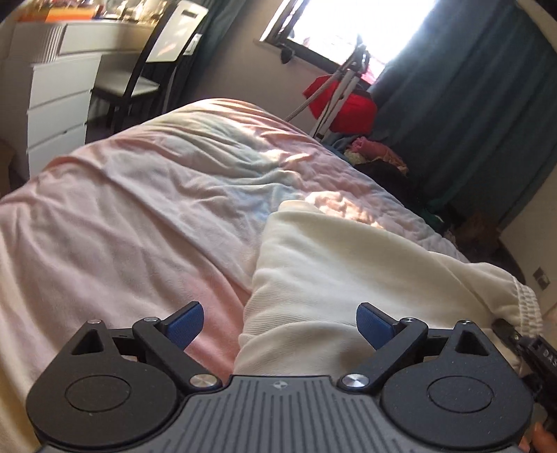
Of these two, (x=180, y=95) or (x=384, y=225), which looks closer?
(x=384, y=225)

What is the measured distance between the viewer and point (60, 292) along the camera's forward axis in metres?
0.144

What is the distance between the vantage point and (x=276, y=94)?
155.3 centimetres

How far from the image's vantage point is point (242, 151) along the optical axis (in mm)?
448

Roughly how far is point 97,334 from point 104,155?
0.949ft

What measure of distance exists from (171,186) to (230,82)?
1645mm

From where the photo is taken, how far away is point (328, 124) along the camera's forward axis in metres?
1.289

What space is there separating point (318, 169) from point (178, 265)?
0.440 meters

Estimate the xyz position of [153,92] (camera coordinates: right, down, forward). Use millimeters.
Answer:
(-721, -845, 1161)

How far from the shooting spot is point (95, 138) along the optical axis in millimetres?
1220

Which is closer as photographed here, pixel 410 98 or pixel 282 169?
pixel 282 169

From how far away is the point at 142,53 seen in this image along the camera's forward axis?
0.821 meters

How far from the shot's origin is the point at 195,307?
127 millimetres

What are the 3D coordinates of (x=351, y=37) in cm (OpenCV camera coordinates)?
(48.6, -142.3, 135.0)

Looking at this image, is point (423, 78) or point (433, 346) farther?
point (423, 78)

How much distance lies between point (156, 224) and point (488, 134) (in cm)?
204.1

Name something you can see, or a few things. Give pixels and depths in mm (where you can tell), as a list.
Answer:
- bed sheet [139,216]: 239 mm
- cream sweatpants [352,275]

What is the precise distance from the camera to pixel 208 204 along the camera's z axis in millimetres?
310
